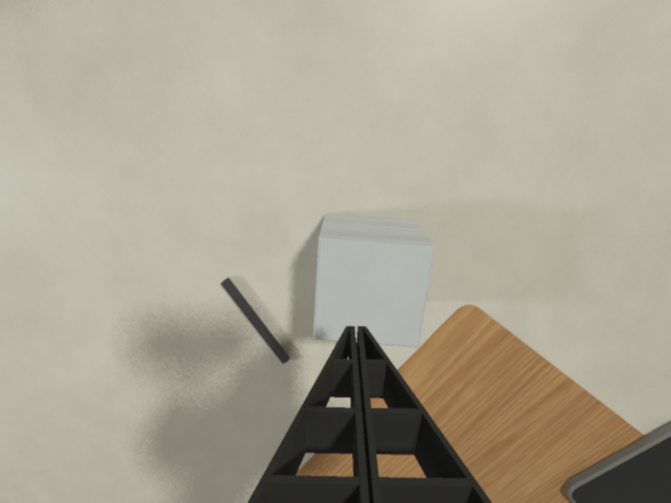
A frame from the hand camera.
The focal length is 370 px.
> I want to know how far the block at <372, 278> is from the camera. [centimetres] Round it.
18
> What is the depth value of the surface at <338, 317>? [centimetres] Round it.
19
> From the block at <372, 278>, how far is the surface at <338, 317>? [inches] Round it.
1
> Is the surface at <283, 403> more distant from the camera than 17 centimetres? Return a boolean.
True
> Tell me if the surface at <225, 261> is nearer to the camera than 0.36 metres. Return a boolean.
True
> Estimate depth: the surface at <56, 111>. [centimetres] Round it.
21
